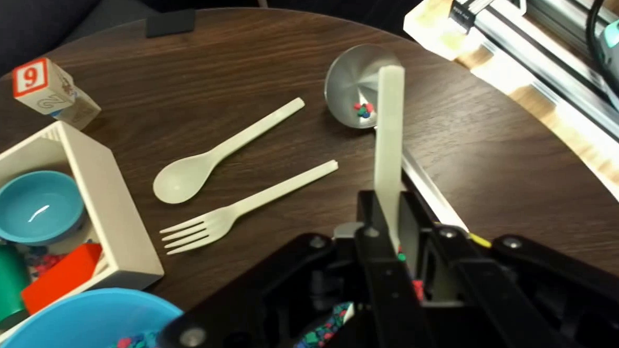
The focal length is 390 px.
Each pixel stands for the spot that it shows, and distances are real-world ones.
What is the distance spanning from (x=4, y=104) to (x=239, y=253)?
0.957 ft

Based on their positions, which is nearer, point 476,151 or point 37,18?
point 476,151

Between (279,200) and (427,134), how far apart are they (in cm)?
13.5

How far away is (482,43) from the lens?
1.624 feet

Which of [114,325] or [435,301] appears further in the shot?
[114,325]

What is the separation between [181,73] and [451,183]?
10.47 inches

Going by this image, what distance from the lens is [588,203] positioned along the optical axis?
28.2 centimetres

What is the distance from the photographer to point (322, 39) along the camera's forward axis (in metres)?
0.360

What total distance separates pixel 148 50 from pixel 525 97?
1.414ft

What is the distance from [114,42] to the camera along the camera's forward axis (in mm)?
395

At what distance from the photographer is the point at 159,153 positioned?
0.348m

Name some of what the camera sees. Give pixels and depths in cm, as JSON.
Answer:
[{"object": "fork", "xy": [213, 224], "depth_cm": 31.5}, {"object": "metal ladle", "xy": [359, 86], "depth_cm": 31.5}, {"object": "loose spoon", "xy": [182, 178], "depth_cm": 32.8}]

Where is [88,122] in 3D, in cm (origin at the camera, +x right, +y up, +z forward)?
(-20.8, 4.9, 36.9)

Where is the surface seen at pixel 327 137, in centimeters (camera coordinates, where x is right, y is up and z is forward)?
(1.6, 3.1, 32.9)

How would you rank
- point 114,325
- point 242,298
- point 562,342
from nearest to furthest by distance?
point 562,342 < point 242,298 < point 114,325

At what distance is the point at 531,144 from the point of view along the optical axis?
302 mm

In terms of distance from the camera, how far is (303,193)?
0.317 metres

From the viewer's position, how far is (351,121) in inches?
12.47
